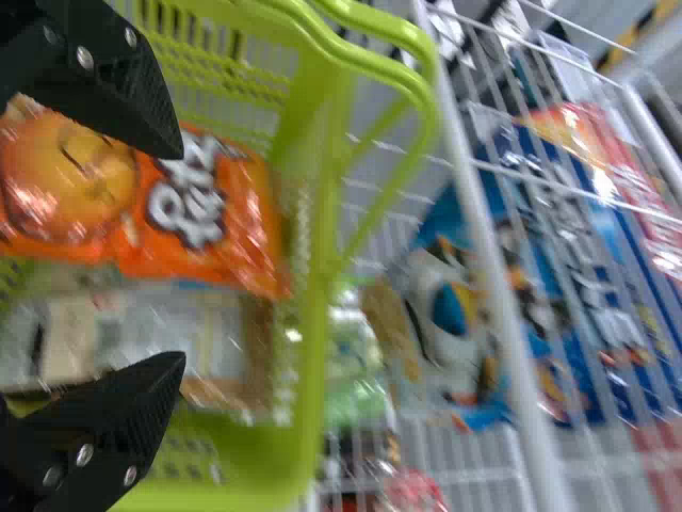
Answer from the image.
Compute the depth of the spot at 95,70 in camera coordinates.

10.6 centimetres

At what distance from the camera does the spot at 42,51 appear?

9.1 centimetres

quick q: the spot at 57,476 farther from cam than the spot at 472,328?

no

